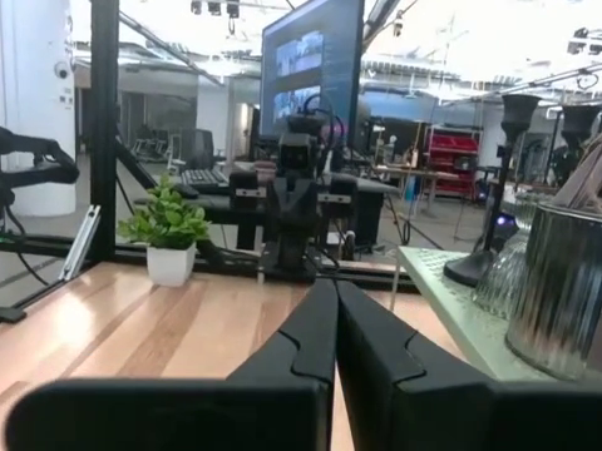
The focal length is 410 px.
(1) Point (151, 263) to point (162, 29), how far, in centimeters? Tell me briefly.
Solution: Measured in 3D, the distance from point (151, 263) to point (162, 29) is 433.7 centimeters.
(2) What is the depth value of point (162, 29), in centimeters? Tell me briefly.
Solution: The distance between the lens and point (162, 29) is 425.4 centimeters.
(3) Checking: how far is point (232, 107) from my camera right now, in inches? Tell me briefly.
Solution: In this image, the depth of point (232, 107) is roughly 176.5 inches.
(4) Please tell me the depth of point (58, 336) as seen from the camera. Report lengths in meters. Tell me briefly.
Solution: Point (58, 336) lies at roughly 0.494 meters from the camera.
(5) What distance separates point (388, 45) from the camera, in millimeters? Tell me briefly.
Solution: In this image, the depth of point (388, 45) is roughly 4489 millimeters.
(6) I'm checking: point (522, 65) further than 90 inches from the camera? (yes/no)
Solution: yes
